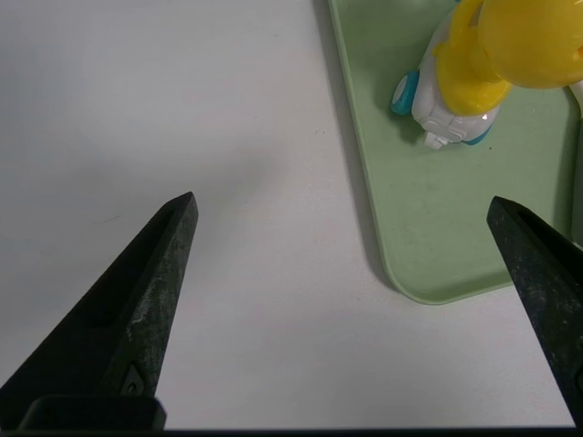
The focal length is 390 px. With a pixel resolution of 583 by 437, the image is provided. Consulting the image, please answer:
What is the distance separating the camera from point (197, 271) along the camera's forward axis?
0.770 ft

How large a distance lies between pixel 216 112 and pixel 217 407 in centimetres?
17.7

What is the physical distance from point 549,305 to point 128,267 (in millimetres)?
99

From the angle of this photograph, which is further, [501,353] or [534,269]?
[501,353]

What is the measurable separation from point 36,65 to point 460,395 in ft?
1.069

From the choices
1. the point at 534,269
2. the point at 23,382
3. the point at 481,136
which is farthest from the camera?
the point at 481,136

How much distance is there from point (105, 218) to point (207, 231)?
57 millimetres

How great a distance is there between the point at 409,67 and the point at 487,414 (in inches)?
9.22

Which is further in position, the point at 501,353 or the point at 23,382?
the point at 501,353

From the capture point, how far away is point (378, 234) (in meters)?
0.236

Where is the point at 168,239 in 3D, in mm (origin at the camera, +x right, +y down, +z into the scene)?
(-31, 5, 100)

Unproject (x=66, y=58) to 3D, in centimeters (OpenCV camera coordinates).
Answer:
(-12.5, -8.9, 22.4)

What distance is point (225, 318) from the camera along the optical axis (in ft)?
0.778

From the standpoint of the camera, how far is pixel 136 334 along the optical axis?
3.12 inches

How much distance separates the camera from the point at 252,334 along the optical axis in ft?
0.784

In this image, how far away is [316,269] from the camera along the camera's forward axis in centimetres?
24.1

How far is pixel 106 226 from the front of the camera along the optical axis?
0.753 ft

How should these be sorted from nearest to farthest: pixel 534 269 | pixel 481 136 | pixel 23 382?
pixel 23 382 < pixel 534 269 < pixel 481 136

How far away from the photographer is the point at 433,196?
243mm

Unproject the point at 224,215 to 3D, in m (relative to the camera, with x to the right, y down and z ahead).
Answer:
(-0.039, -0.002, 0.235)

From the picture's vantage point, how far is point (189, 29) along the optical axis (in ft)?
0.751

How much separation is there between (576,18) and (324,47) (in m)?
0.137
